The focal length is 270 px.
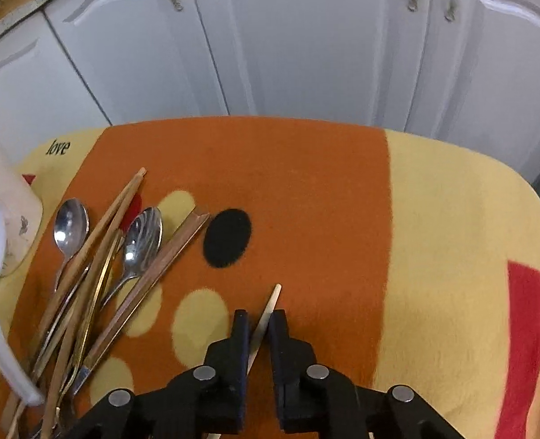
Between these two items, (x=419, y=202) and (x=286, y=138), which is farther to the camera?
(x=286, y=138)

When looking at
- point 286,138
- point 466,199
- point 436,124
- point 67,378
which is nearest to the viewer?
point 67,378

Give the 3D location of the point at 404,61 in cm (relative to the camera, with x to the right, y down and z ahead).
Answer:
(26.7, -31.9, 43.1)

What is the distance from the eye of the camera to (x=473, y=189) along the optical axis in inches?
5.96

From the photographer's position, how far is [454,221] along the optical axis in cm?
14.2

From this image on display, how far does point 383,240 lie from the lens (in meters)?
0.141

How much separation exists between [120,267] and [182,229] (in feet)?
0.157

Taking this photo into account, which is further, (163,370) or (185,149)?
(185,149)

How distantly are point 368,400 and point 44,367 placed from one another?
19.1 centimetres

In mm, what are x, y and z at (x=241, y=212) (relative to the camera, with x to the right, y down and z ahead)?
(-17, -4, 161)

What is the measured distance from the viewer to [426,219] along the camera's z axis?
14.5cm

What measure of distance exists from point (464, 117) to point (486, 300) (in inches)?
21.97

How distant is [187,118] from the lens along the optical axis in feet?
0.727

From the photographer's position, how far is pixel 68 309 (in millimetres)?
137

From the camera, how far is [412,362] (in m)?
0.106

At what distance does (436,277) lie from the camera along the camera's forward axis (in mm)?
126

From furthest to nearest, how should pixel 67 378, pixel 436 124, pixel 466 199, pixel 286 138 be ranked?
pixel 436 124
pixel 286 138
pixel 466 199
pixel 67 378

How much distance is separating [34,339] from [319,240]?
0.207 metres

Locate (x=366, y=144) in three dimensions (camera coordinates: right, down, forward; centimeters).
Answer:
(6.7, -5.4, 17.9)

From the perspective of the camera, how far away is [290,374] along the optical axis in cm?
7.9

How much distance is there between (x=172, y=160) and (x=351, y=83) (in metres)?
0.481

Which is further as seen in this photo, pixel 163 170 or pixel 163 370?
pixel 163 170

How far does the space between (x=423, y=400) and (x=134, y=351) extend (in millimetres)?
138
